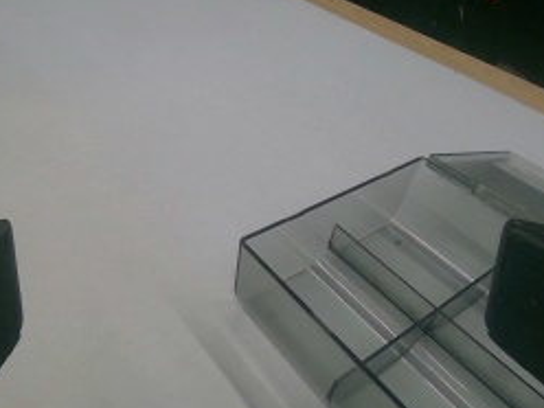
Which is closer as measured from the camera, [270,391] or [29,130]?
[270,391]

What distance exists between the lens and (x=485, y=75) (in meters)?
0.510

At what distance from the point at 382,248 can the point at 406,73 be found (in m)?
0.239

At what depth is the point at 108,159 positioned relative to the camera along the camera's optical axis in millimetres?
292

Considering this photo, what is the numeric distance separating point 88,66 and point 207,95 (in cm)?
10.6

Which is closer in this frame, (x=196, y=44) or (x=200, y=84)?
(x=200, y=84)

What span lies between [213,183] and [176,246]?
0.193ft

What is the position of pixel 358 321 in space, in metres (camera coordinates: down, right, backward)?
(0.054, 0.039, -0.230)

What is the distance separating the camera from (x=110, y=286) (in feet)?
0.722

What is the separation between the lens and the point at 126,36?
0.437m

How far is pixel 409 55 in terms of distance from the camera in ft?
1.582

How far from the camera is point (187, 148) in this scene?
1.035ft

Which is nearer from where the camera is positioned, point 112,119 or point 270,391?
point 270,391

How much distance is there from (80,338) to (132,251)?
0.056 meters

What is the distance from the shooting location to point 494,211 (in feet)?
0.812

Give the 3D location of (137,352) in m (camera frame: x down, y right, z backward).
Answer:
(0.063, -0.057, -0.197)

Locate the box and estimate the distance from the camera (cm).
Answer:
(382, 312), 23.5 cm

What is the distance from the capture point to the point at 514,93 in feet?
1.584
